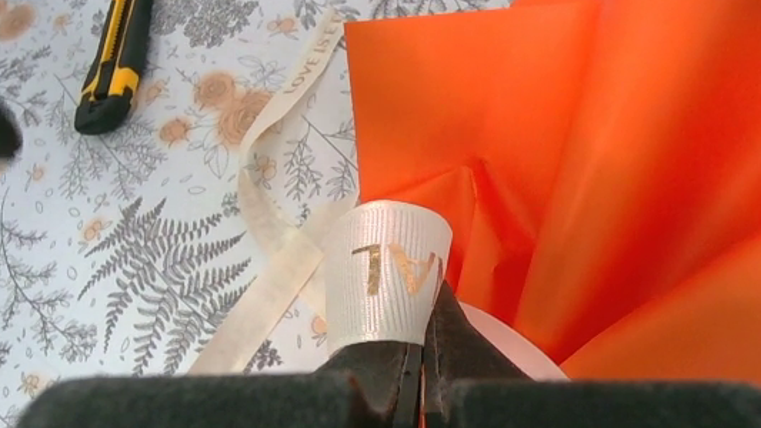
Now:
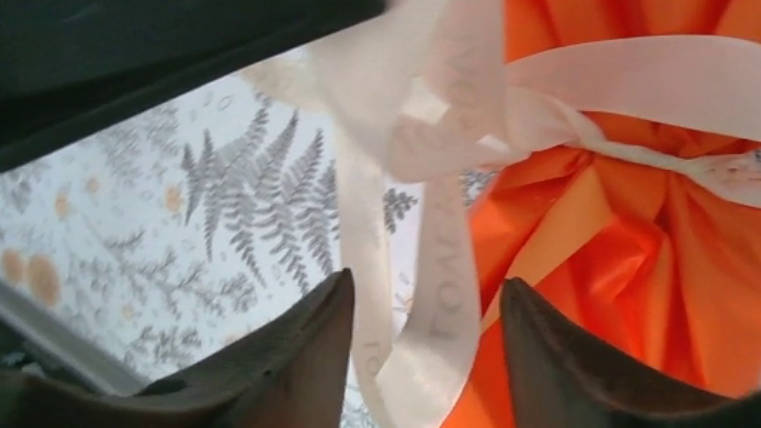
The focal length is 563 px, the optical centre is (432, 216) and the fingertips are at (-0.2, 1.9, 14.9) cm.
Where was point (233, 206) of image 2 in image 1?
[136, 268]
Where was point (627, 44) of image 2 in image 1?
[495, 321]
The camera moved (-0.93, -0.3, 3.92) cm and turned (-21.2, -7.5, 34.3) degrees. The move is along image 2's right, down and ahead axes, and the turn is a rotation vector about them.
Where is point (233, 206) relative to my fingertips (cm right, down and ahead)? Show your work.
Match in image 1: (136, 268)
Lens distortion: small
With the camera's turn undone = (136, 268) rotated by (21.2, 7.5, -34.3) degrees = (241, 200)
Disparity in x = 241 - 233 = 8 px, too small to triangulate
Estimated depth: about 32.2 cm
Right of the camera = (x - centre x) * depth / focal length = (233 - 432) * 32.2 / 563 = -11.4 cm
Down from the camera = (y - centre y) * depth / focal length = (206 - 216) * 32.2 / 563 = -0.6 cm
Offset = (right, down, depth) - fingertips = (-11.4, -0.6, 32.2) - (-0.2, 1.9, 14.9) = (-11.2, -2.5, 17.3) cm
Between the fingers? no
